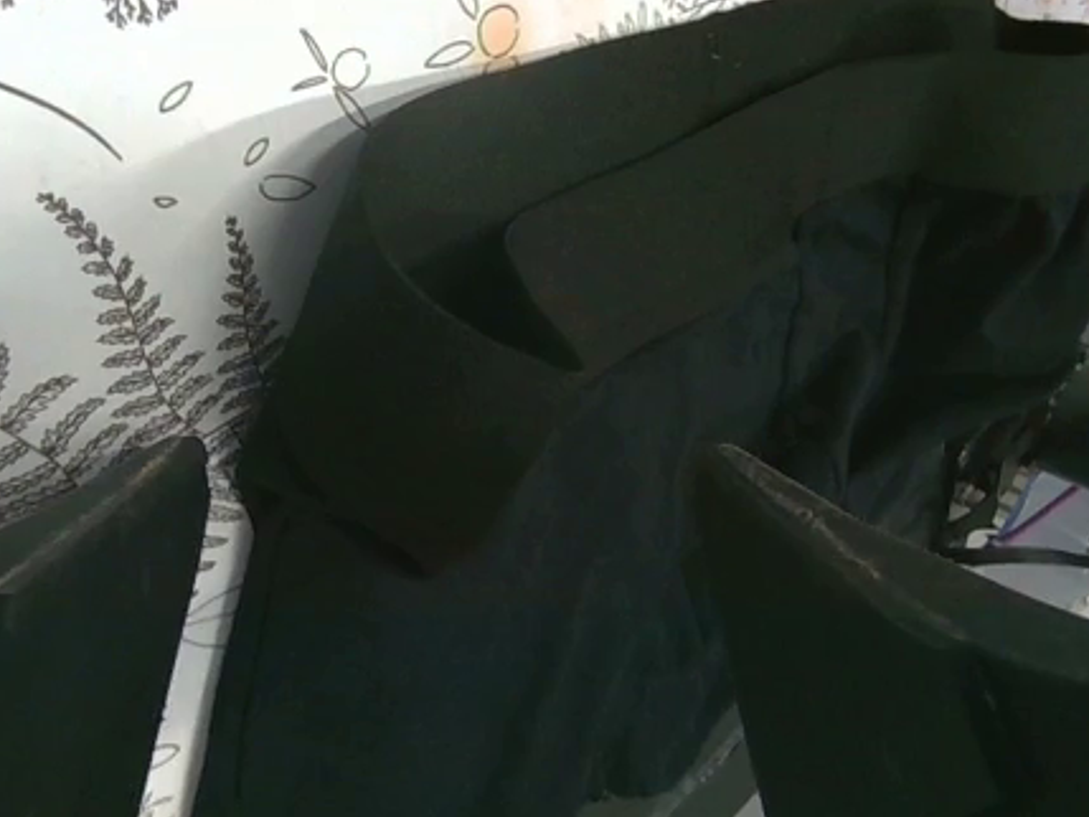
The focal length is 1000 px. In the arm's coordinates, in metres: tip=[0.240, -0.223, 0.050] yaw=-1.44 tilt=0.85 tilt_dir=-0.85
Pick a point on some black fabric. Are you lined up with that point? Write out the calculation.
Black fabric: at (496, 399)
Going straight down, the gripper lands at: (448, 464)
Gap right in the picture ≈ 0.000 m
Gap up in the picture ≈ 0.015 m
Picture right, in the arm's axes = (cos(yaw), sin(yaw)) = (cos(-1.44), sin(-1.44)) = (0.130, -0.991)
Picture up, in the arm's axes = (-sin(yaw), cos(yaw)) = (0.991, 0.130)
Move = gap right · picture right + gap up · picture up = 0.000 · (0.130, -0.991) + 0.015 · (0.991, 0.130) = (0.015, 0.002) m
New position = tip + move = (0.240, -0.223) + (0.015, 0.002) = (0.255, -0.221) m
Distance to move = √(0.015² + 0.002²) = 0.015 m
Lined up (within 0.02 m)? 0.015 < 0.02, so yes
